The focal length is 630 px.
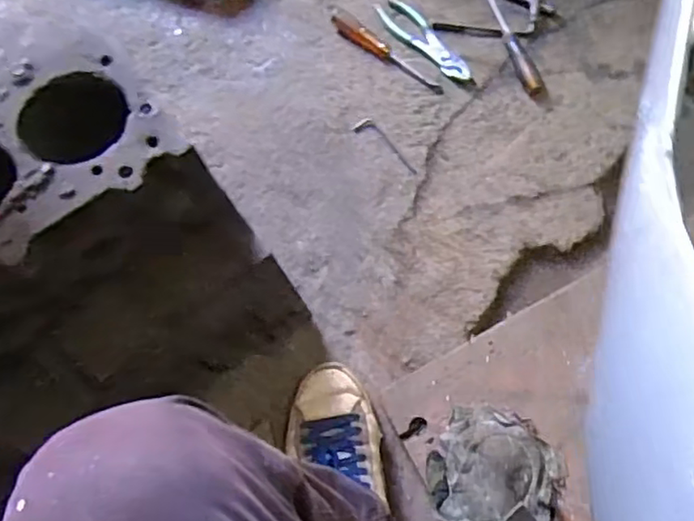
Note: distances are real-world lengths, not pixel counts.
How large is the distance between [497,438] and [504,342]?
11.8cm

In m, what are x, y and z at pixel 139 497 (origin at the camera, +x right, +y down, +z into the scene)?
(-0.081, 0.096, 0.269)

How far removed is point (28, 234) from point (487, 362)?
476 mm

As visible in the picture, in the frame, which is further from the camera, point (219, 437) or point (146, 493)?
point (219, 437)

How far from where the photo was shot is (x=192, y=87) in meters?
0.983

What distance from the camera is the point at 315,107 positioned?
3.119ft

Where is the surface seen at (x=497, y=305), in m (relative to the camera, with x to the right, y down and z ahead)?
(0.199, 0.059, 0.804)

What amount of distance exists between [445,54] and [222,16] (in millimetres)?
361

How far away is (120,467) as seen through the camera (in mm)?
277

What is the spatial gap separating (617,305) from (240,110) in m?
0.735

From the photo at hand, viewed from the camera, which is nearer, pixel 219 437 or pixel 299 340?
pixel 219 437

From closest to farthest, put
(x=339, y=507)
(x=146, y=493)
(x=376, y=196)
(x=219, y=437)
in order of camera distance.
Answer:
1. (x=146, y=493)
2. (x=219, y=437)
3. (x=339, y=507)
4. (x=376, y=196)

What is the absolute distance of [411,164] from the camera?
2.934 feet

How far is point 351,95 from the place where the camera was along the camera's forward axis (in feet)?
3.139

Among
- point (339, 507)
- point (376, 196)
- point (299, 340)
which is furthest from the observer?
point (376, 196)

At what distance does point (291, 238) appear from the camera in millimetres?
863

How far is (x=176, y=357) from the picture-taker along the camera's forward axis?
69.6 cm

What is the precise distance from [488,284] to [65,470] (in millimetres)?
612

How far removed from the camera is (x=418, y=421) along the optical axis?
717 mm

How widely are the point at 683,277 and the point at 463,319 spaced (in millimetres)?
529

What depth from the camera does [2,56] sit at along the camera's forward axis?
3.581ft

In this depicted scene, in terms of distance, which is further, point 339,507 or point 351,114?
point 351,114

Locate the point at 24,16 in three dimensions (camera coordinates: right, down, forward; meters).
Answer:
(-0.490, -0.379, 1.093)
